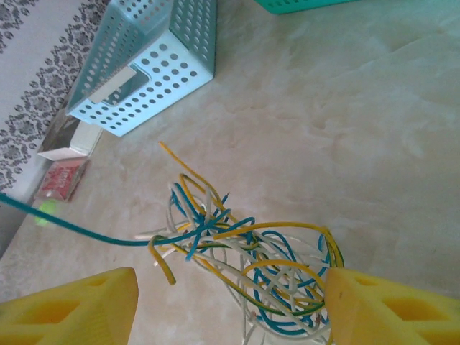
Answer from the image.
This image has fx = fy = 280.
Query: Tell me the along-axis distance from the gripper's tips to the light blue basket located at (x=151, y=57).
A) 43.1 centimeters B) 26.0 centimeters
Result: B)
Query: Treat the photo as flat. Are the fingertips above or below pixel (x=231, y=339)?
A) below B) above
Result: B)
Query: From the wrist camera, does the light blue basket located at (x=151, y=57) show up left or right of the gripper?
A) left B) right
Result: A)
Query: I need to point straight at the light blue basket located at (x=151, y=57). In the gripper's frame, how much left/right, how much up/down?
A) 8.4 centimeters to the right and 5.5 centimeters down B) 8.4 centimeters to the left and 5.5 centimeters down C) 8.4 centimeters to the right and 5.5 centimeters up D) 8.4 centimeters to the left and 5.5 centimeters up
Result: D)
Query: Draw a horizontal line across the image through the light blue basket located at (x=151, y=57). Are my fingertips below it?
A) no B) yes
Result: B)
